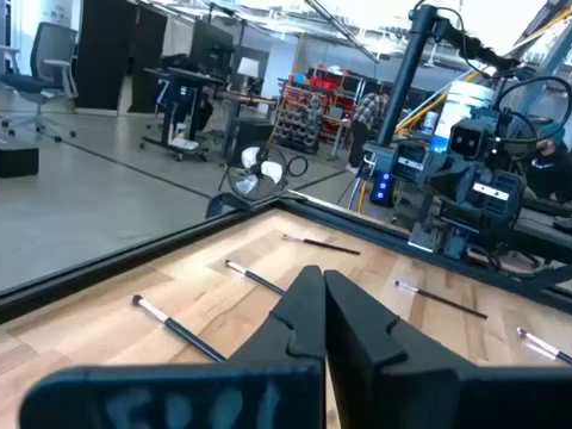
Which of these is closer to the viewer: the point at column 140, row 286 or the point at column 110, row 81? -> The point at column 140, row 286
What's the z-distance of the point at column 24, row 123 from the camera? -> 272 cm
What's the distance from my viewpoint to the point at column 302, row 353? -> 6 cm
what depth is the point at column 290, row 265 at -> 43 cm
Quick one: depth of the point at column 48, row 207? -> 196 cm
